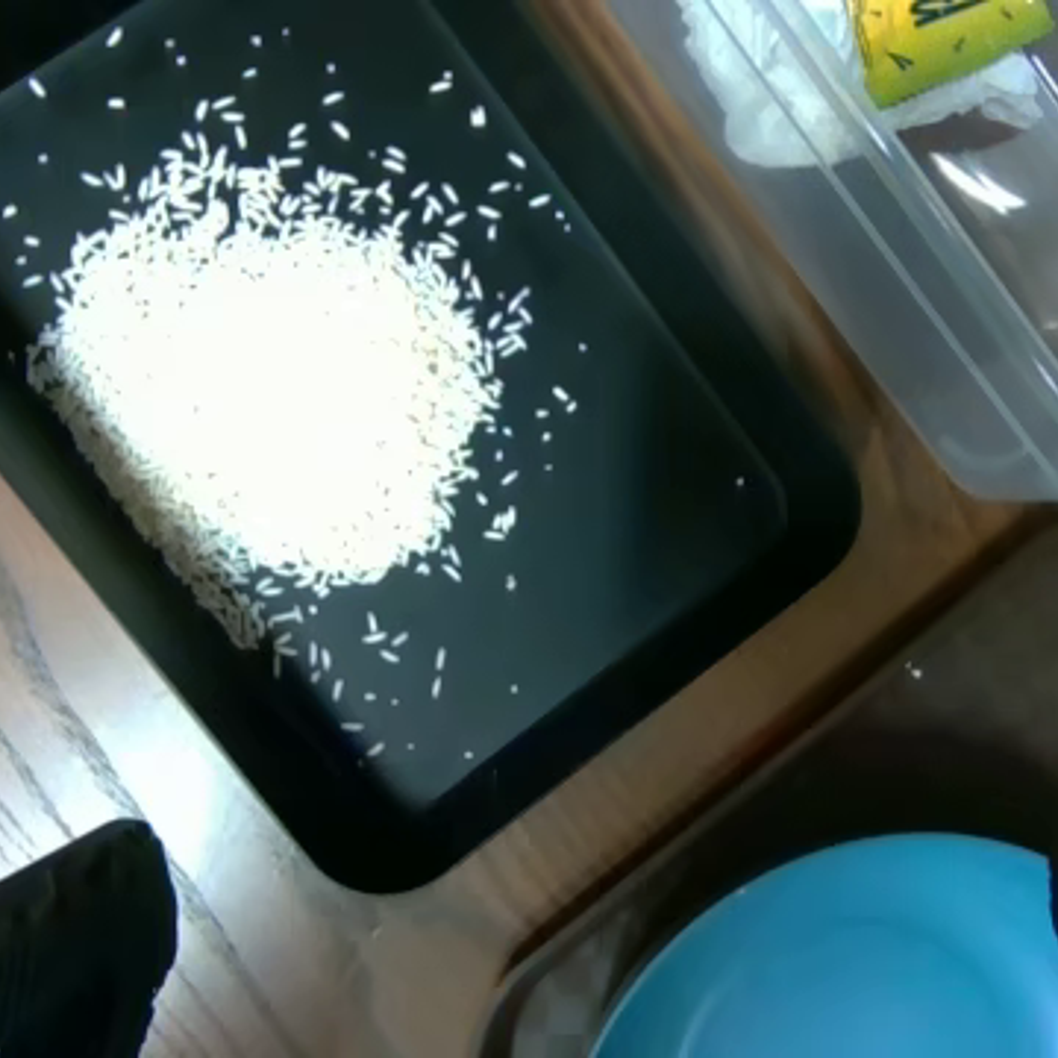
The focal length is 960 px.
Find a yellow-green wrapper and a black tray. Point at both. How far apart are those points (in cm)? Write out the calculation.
Yellow-green wrapper: pixel (930, 42), depth ≈ 27.8 cm
Black tray: pixel (695, 509), depth ≈ 30.9 cm
Difference in the image plane ≈ 15.2 cm
Depth difference = 30.9 - 27.8 = 3.1 cm
Straight-line distance = sqrt(difference in the image plane^2 + depth difference^2) = sqrt(15.2^2 + 3.1^2) = 15.5 cm
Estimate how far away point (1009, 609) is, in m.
0.324
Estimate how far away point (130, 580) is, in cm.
28.1
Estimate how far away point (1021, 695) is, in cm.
32.4
